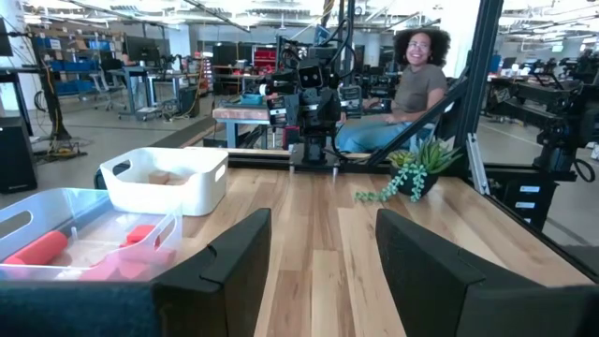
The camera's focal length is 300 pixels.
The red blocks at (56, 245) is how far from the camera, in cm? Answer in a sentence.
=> The range from the camera to the red blocks at (56, 245) is 38.5 cm.
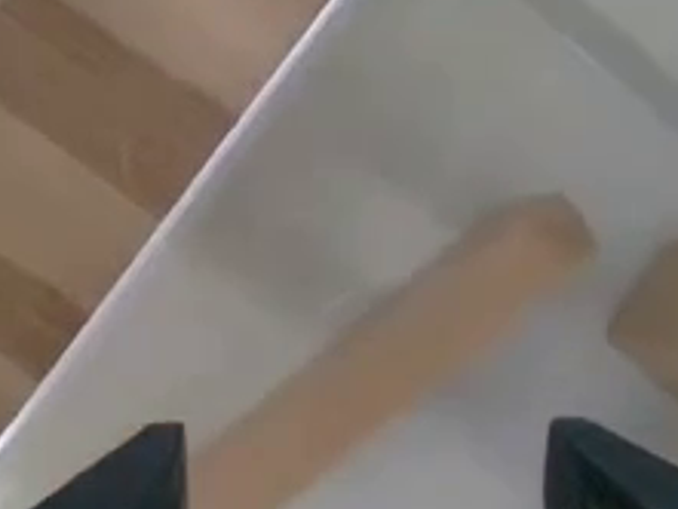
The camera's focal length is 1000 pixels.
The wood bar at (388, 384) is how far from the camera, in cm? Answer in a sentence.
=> The range from the camera to the wood bar at (388, 384) is 21.9 cm.
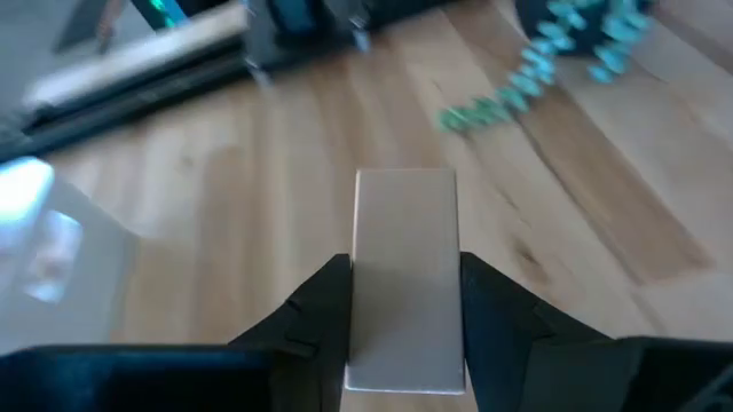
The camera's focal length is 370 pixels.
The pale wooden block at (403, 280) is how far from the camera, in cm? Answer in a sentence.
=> The range from the camera to the pale wooden block at (403, 280) is 9.5 cm.
